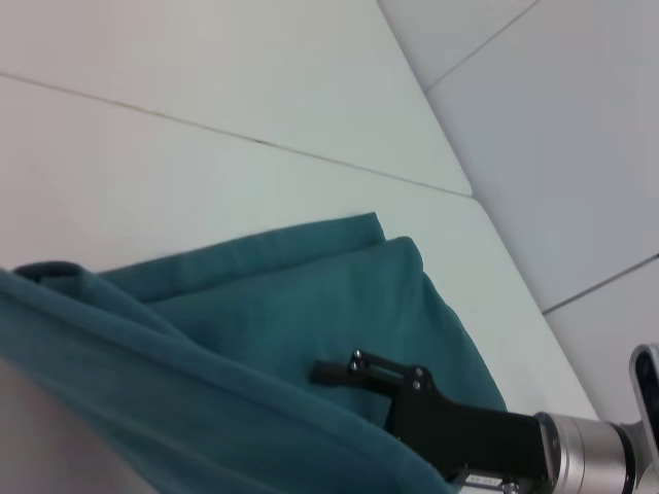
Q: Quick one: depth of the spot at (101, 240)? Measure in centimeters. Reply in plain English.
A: Maybe 36.6 cm.
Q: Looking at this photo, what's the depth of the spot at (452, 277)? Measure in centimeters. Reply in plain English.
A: That's 72.0 cm.
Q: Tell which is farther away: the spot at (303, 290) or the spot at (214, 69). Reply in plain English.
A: That would be the spot at (214, 69).
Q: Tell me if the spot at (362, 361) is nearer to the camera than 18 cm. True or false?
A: False
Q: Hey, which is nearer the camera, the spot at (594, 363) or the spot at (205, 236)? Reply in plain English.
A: The closer one is the spot at (205, 236).
